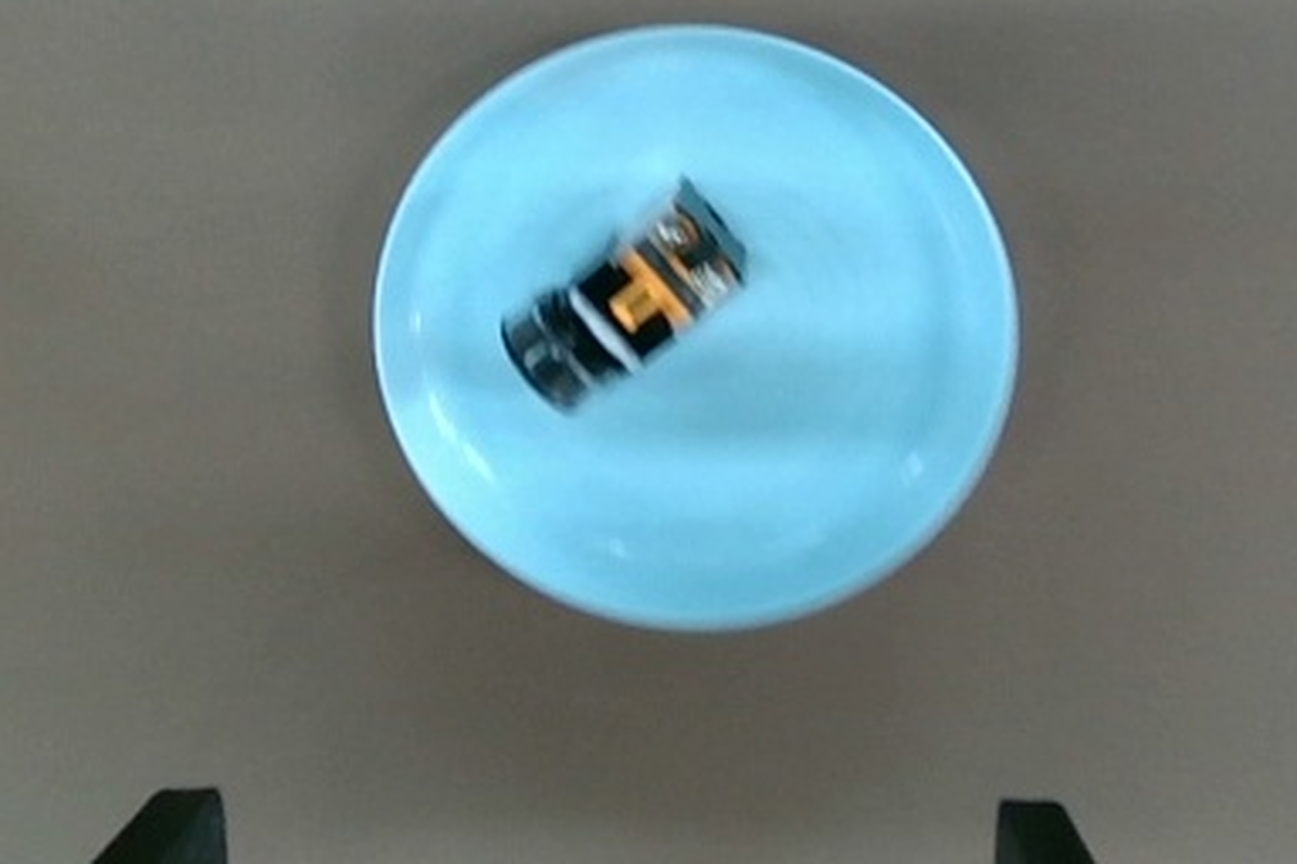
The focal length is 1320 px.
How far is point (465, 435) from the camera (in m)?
0.399
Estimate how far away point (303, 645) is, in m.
0.435
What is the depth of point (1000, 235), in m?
0.378
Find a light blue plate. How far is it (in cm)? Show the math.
Position in the image: (794, 448)
Edges: (377, 328), (1014, 328)
Apparent size = 1014 - 377 = 637 px
Actual size ≈ 18.3 cm
Distance = focal length × actual size / apparent size = 1320 × 18.3 / 637 = 37.9 cm
